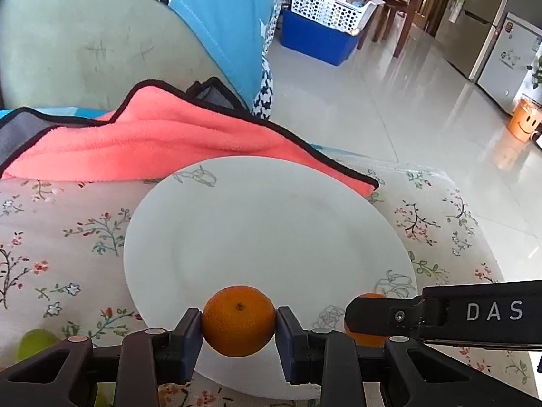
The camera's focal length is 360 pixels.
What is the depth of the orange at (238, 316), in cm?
14.4
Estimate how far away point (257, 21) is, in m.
0.301
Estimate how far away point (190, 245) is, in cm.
23.7
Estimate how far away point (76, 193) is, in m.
0.261
